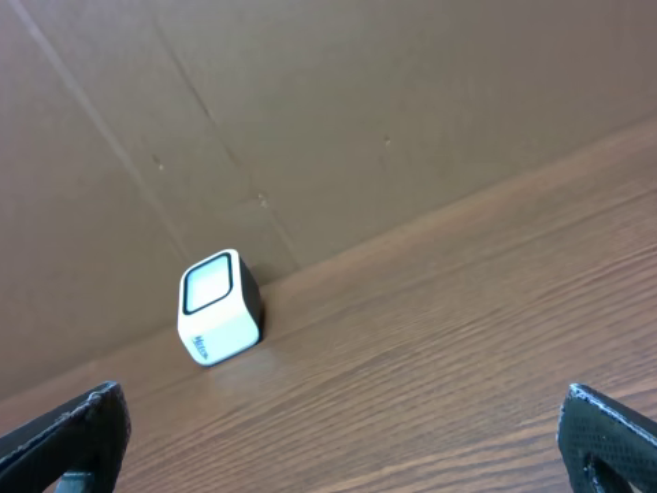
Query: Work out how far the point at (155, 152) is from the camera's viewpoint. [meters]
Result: 0.624 m
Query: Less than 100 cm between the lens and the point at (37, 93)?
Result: yes
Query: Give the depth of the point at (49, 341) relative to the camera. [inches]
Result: 30.8 in
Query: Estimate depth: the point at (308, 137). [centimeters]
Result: 60.2 cm
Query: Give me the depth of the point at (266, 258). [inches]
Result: 27.0 in
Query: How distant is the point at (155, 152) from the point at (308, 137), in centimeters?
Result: 21.6 cm
